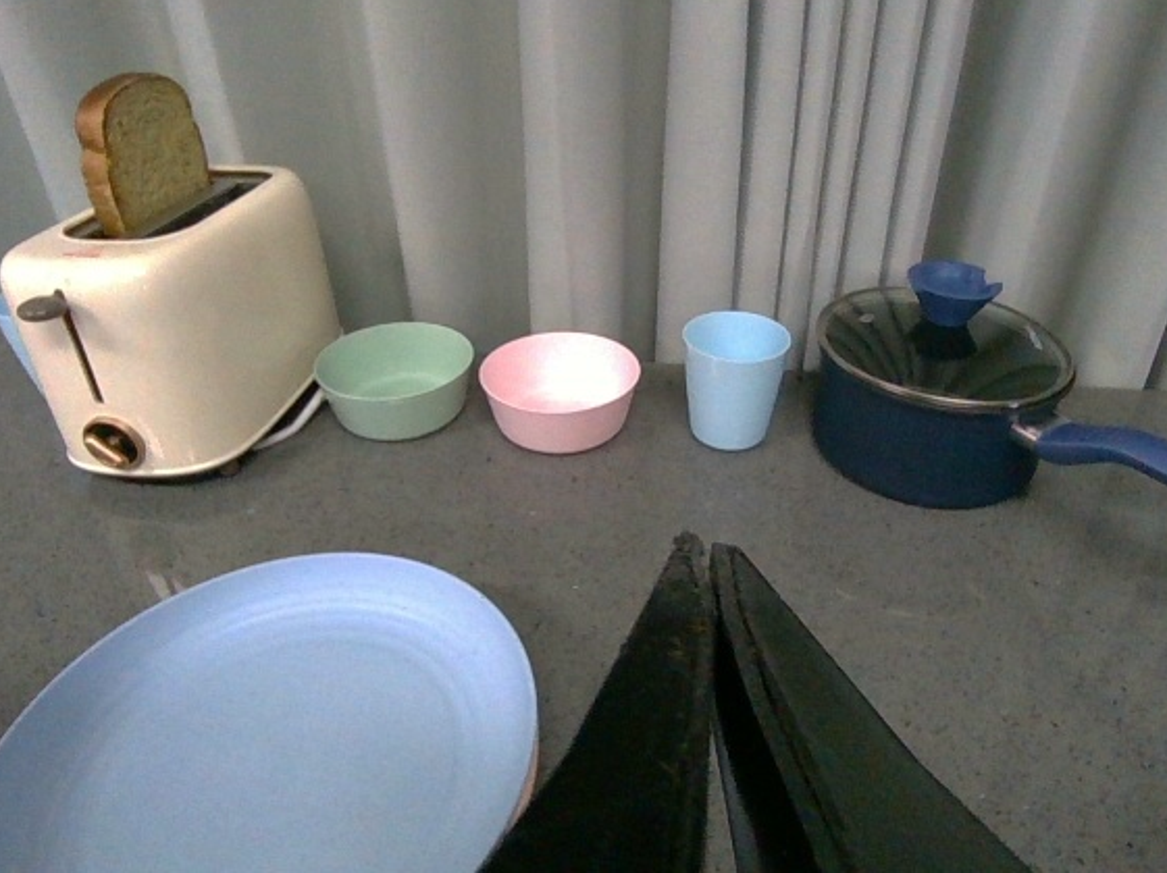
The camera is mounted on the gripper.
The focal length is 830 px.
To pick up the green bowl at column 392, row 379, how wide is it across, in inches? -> roughly 4.3 in
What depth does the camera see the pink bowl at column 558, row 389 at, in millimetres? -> roughly 649 mm
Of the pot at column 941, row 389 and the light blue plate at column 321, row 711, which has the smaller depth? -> the light blue plate
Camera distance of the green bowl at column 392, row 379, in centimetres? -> roughly 66.2 cm
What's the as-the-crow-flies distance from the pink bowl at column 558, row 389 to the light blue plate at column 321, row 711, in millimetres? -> roughly 315 mm
